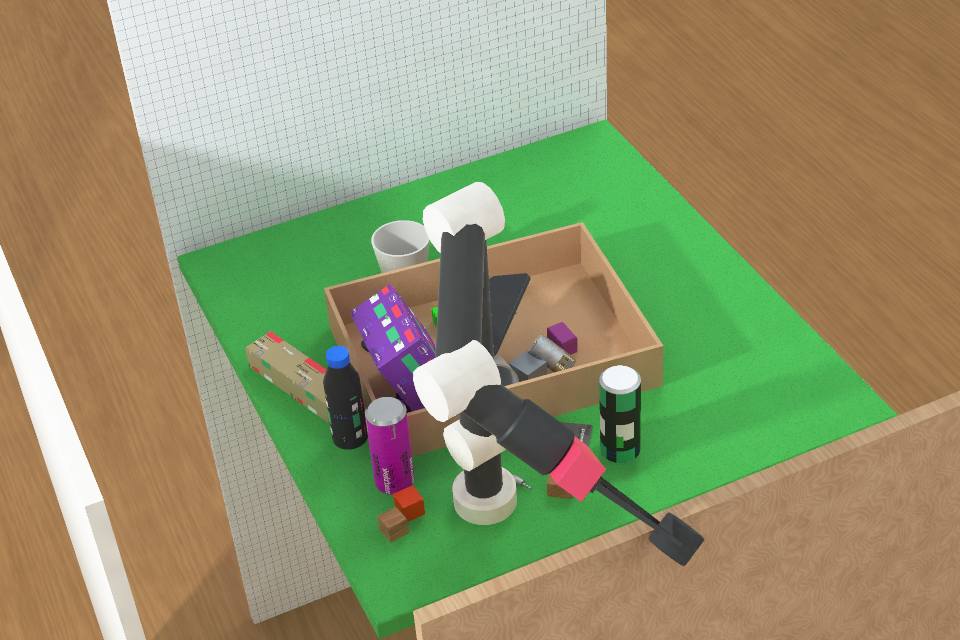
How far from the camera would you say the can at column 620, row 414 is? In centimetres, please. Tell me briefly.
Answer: 209 centimeters from the camera.
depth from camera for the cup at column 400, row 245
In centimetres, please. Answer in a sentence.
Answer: The cup at column 400, row 245 sits about 247 centimeters away.
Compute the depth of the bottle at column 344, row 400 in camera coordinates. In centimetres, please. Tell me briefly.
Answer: Maybe 215 centimeters.
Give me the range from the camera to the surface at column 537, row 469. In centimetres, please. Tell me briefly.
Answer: Around 170 centimeters.
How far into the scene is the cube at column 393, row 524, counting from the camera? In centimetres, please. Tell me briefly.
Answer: 206 centimeters, roughly.
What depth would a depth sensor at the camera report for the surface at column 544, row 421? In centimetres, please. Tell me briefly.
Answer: 169 centimeters from the camera.
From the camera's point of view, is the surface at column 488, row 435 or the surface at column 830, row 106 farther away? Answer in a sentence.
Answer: The surface at column 830, row 106 is further away.
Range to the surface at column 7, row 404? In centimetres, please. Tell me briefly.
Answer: About 368 centimeters from the camera.
